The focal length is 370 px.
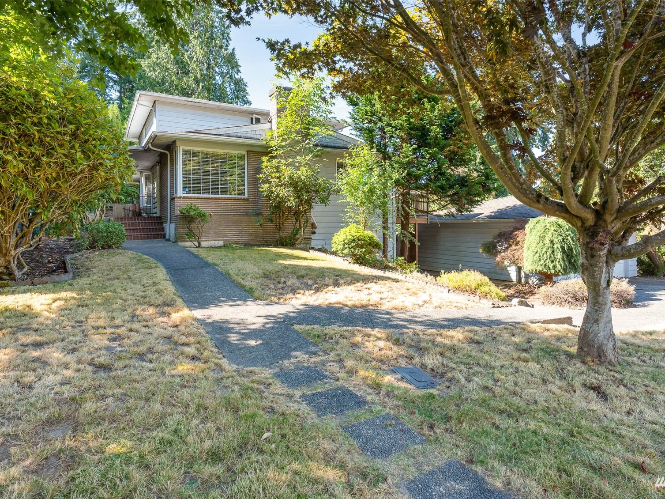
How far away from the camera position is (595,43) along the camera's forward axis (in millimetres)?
4319

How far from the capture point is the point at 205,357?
368 centimetres

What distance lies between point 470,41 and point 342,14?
1556 millimetres

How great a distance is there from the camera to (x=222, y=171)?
43.0 ft

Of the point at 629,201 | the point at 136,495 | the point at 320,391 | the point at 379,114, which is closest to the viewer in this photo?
the point at 136,495

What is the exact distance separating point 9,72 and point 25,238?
290 centimetres

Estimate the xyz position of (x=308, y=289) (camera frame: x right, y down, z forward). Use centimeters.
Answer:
(-47, 79, 719)

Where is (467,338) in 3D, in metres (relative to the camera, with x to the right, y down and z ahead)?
(1.77, 1.17, 4.75)

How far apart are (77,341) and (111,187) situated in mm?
4500

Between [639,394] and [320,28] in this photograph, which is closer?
[639,394]

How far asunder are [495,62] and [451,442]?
13.4ft

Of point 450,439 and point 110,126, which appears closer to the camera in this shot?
point 450,439

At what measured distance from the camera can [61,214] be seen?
7.01 metres

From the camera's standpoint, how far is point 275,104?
43.2 feet

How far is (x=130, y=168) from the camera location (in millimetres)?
7314

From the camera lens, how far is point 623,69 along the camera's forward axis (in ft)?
13.7

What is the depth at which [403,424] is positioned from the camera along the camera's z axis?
2.65m

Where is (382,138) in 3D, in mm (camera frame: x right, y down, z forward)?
(1837, -4039, 13246)

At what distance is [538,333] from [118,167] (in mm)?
7656

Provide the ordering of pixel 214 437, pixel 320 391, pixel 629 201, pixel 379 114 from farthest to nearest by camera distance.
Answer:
pixel 379 114 → pixel 629 201 → pixel 320 391 → pixel 214 437

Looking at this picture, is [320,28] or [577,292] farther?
[577,292]

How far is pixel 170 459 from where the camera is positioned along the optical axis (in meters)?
2.13

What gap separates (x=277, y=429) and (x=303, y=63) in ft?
14.7
